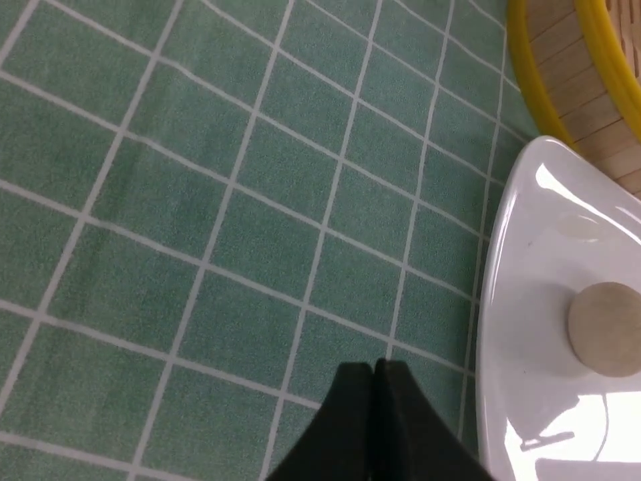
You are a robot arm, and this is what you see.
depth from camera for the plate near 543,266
About 35.1 centimeters.
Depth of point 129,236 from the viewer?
The depth is 23.5 centimeters.
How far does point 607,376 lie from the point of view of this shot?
About 35.5 centimeters from the camera.
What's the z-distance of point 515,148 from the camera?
Its depth is about 37.6 centimeters.
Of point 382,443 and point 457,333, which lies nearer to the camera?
Point 382,443 is closer.
